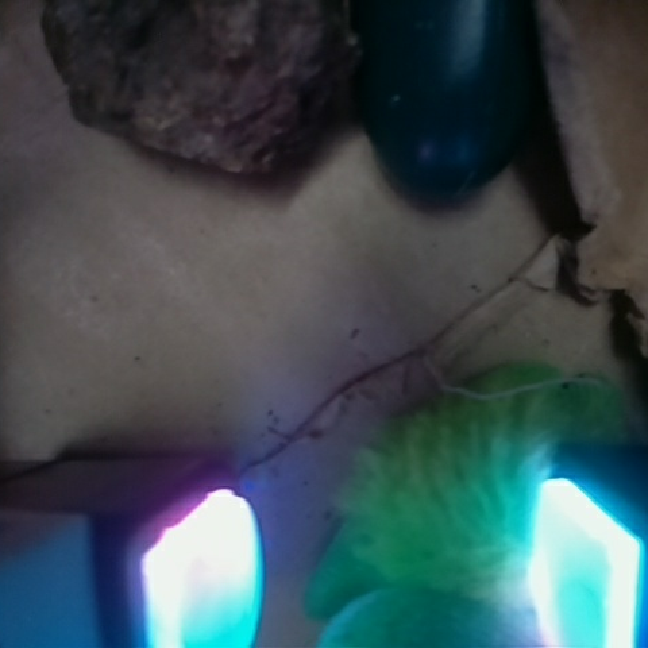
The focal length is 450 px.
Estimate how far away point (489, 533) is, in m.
0.074
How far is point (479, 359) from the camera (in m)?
0.074
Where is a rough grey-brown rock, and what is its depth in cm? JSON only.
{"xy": [224, 84], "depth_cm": 4.4}
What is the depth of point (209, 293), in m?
0.065
